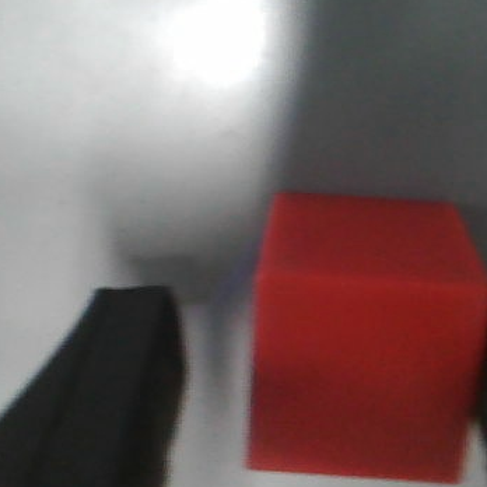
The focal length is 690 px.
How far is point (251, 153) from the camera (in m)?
0.13
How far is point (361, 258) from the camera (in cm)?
10.9
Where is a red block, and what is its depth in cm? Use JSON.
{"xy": [377, 290], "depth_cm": 10.2}
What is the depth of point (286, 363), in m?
0.10
